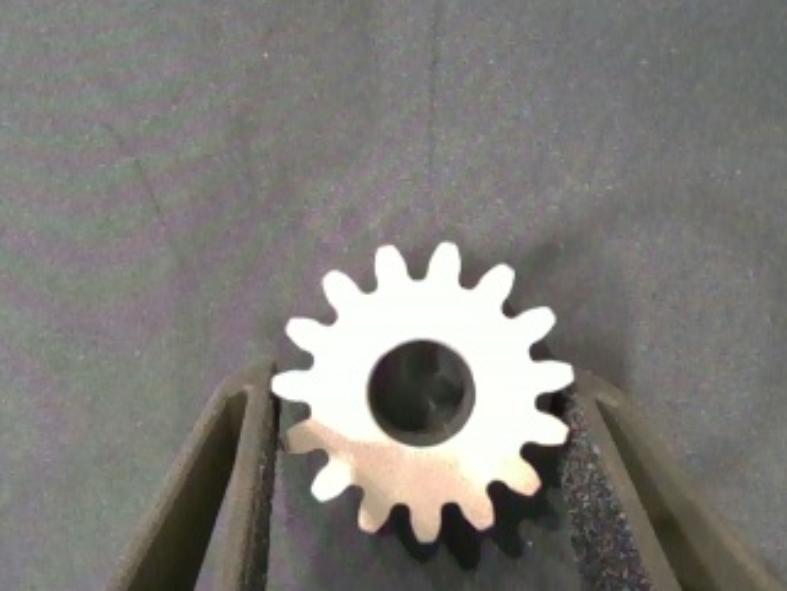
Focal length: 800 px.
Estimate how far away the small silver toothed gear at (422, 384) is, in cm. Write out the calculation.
True size ≈ 3.8 cm
Edges: (390, 247), (451, 502)
Apparent size = √((451 - 390)² + (502 - 247)²) = 262 px
Distance from the camera = focal length × true size / apparent size = 800 × 3.8 / 262 = 11.6 cm
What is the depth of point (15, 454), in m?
0.145
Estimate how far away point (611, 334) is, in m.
0.135
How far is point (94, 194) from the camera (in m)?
0.139
